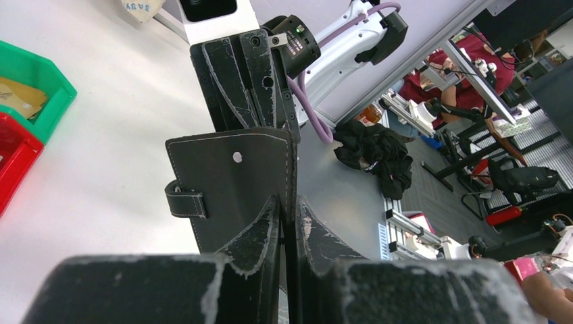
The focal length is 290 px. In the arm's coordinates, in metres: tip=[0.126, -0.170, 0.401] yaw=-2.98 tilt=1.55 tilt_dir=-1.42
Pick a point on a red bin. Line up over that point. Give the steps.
Red bin: at (20, 145)
Going straight down, the gripper lands at: (135, 320)
Gap right in the picture ≈ -0.214 m
Gap up in the picture ≈ 0.188 m
Picture right, in the arm's axes = (cos(yaw), sin(yaw)) = (cos(-2.98), sin(-2.98)) = (-0.987, -0.161)
Picture up, in the arm's axes = (-sin(yaw), cos(yaw)) = (0.161, -0.987)
Move = gap right * picture right + gap up * picture up = -0.214 * (-0.987, -0.161) + 0.188 * (0.161, -0.987) = (0.241, -0.151) m
Target = tip + move = (0.126, -0.170) + (0.241, -0.151) = (0.367, -0.321) m
Distance to move = sqrt(0.241^2 + (-0.151)^2) = 0.284 m
Lined up to begin with (within 0.02 m)? 0.284 >= 0.02, so no
